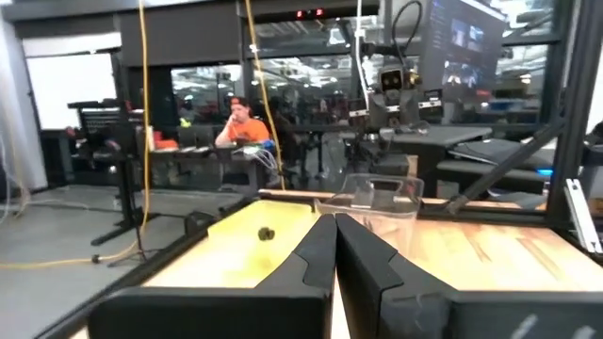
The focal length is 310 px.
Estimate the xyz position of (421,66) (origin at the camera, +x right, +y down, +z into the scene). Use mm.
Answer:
(373, -337, 963)

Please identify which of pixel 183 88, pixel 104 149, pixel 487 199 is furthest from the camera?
pixel 183 88

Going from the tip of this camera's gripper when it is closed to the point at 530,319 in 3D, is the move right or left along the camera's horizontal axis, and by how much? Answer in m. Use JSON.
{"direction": "right", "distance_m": 0.016}

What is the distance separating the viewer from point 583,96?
58.2cm

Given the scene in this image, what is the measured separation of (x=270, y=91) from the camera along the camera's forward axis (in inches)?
143.77

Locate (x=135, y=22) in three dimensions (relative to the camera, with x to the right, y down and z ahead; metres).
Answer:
(-2.027, -1.808, 3.624)

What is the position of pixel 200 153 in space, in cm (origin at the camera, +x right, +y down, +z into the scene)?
(-74.9, -14.2, 219.7)

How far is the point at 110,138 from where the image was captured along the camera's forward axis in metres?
2.253

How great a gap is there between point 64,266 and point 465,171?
8.727 ft

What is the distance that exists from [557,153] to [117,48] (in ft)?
14.663

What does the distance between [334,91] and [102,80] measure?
2.887 metres

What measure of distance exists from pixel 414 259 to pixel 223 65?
11.811ft

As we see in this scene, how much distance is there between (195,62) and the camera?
3.616 m

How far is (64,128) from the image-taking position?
3982mm

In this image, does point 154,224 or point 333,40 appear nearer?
point 154,224

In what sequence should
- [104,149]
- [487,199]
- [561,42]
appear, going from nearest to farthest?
[487,199] → [104,149] → [561,42]

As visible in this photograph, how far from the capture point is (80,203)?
11.876 feet

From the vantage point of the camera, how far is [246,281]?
474 millimetres

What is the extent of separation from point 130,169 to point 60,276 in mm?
1002

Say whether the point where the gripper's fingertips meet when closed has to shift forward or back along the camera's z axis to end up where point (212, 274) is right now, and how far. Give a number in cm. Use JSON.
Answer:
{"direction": "forward", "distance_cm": 38.5}

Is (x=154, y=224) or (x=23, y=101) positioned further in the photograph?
(x=23, y=101)

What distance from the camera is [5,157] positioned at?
365.1 centimetres

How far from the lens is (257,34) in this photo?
3562 mm

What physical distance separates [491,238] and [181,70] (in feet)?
12.740

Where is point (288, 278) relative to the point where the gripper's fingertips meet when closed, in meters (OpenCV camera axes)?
(-0.013, 0.002, -0.048)

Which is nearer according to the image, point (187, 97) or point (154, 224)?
point (154, 224)

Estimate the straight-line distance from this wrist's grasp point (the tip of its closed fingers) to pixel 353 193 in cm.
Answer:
62.9
